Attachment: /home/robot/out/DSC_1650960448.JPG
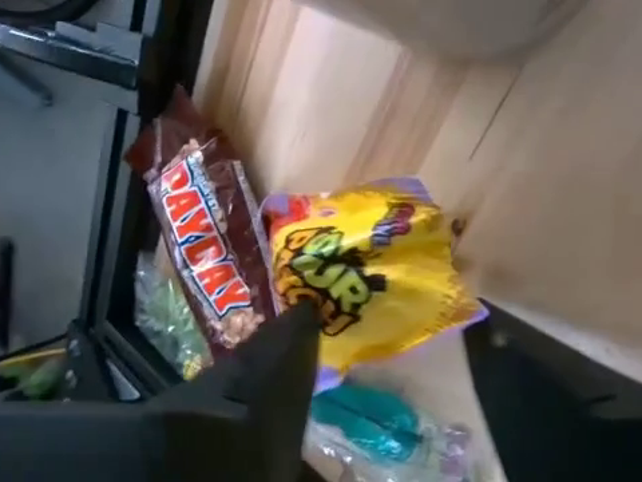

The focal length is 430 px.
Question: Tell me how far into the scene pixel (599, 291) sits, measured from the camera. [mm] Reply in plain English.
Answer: About 100mm from the camera.

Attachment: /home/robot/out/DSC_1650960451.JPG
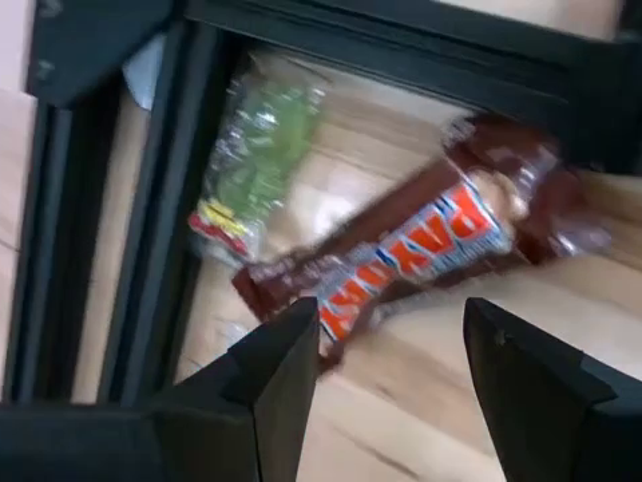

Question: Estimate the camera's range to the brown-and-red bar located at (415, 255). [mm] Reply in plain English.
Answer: Estimated at 113mm.

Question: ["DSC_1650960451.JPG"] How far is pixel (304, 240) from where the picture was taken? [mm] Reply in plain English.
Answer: Close to 146mm.

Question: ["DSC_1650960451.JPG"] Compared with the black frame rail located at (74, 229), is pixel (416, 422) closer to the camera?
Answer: Yes.

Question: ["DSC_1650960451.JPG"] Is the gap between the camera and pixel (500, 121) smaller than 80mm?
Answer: No.

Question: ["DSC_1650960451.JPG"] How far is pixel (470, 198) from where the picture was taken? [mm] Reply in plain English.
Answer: About 104mm from the camera.

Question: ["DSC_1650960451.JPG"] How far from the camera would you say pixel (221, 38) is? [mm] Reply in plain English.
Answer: The depth is 132mm.

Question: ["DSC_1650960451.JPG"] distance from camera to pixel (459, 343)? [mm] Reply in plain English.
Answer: Roughly 126mm from the viewpoint.

